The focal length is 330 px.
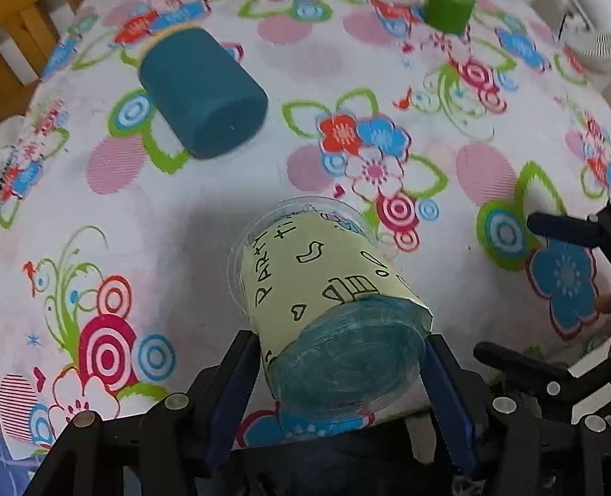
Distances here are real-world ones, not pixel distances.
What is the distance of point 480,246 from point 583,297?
108 mm

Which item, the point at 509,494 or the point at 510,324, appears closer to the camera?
the point at 509,494

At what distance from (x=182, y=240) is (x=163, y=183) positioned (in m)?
0.05

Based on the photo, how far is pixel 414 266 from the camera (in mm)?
201

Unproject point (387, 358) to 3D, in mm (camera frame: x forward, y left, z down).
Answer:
(104, -27, 37)

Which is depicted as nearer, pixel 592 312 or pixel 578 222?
pixel 578 222

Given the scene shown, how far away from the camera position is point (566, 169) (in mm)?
231

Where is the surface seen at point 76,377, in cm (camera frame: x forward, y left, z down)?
(17.4, 15.8, 8.6)

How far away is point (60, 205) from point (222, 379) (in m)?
0.23

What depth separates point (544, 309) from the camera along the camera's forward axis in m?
0.19

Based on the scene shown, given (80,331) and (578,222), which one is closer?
(578,222)

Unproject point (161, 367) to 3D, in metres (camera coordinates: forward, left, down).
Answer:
(0.180, 0.089, 0.072)

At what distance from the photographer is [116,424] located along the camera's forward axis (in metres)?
0.07

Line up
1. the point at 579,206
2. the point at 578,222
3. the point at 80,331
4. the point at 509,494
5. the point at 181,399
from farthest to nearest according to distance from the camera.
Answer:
the point at 579,206
the point at 80,331
the point at 578,222
the point at 181,399
the point at 509,494

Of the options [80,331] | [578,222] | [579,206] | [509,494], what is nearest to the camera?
[509,494]

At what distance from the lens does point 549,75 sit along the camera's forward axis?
0.28 meters

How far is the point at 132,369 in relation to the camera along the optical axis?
179 mm

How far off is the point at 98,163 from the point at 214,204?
117mm

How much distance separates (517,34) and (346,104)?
11.67 inches

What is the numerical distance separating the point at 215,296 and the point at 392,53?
0.852ft

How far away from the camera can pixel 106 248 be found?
8.02 inches

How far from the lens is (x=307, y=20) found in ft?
0.92

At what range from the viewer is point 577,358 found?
0.579 ft
